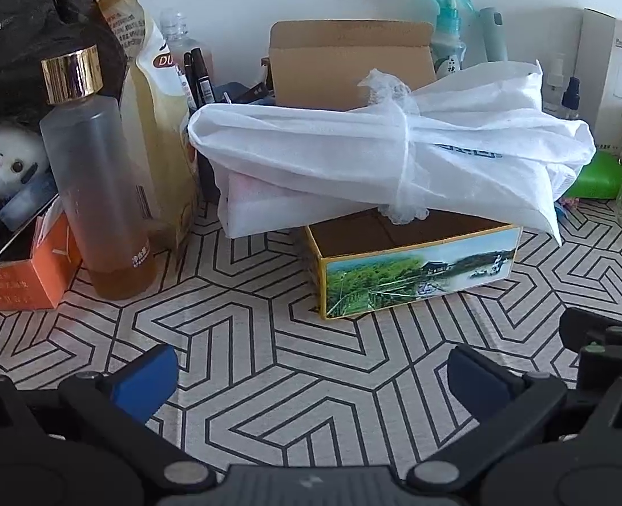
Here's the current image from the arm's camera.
Next: the surface at (591, 336) or the surface at (142, 33), which is closer to the camera? surface at (591, 336)
whether the surface at (110, 121) is farther from the viewer than the surface at (395, 32) No
What's the depth to the surface at (358, 318), in centimetres? Leave out the unit. 29.2
20 cm — is the surface at (233, 256) closer than that to the camera? No
depth from camera for the surface at (262, 445)
Report lengths in centimetres. Leave out the unit. 21.6
